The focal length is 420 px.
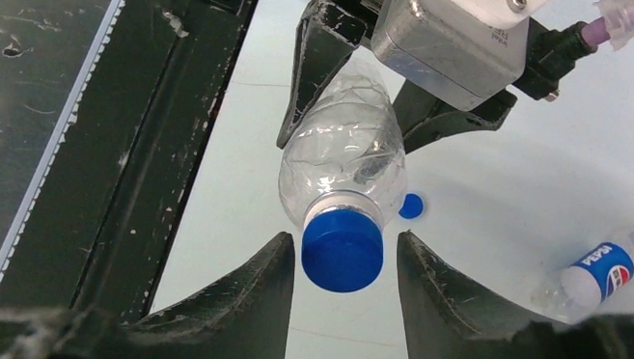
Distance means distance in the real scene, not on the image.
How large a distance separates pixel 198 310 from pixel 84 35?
442 mm

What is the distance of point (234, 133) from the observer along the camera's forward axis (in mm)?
460

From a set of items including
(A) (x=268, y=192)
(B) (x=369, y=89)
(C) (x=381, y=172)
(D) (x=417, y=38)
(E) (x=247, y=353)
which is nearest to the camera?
(E) (x=247, y=353)

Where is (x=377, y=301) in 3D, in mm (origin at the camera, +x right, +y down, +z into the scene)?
(70, 140, 470)

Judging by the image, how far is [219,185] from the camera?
0.45 m

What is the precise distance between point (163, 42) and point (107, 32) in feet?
0.17

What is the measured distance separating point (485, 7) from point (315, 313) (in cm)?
39.2

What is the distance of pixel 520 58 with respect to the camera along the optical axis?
0.12 metres

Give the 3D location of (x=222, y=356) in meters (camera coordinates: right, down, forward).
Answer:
(-0.015, 0.028, 0.066)

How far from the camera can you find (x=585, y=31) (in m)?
0.12

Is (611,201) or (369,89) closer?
(369,89)

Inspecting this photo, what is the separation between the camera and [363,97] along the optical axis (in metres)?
0.21

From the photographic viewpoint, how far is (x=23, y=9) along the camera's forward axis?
0.42 m

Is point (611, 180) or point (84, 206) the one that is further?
point (611, 180)

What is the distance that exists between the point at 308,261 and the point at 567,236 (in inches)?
21.72

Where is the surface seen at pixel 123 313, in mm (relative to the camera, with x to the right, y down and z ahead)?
(-183, 127, 401)

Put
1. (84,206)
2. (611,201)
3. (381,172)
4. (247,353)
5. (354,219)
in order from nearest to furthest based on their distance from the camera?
(247,353) → (354,219) → (381,172) → (84,206) → (611,201)

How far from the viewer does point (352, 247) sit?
137 mm

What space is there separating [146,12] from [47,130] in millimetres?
156

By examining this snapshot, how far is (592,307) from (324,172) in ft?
1.65

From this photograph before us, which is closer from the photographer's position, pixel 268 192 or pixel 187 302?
pixel 187 302

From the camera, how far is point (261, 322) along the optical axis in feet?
0.30

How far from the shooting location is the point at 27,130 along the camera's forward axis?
1.332 ft
